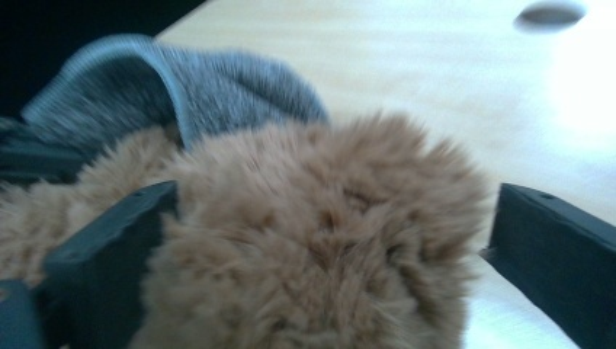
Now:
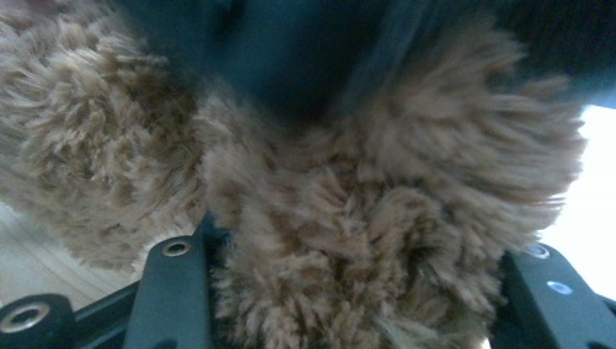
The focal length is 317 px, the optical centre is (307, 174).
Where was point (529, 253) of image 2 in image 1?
moved
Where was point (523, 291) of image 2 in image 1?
on the gripper
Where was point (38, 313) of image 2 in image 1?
on the gripper
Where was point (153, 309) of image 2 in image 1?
on the gripper
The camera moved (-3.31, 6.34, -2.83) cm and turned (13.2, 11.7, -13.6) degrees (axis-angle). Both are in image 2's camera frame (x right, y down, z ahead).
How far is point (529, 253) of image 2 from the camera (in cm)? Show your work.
Match in image 1: it moved, so can't triangulate
Depth by eye ≈ 6.9 cm
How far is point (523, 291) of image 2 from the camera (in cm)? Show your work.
Match in image 1: it moves with the camera, so can't triangulate
Depth by eye ≈ 6.2 cm
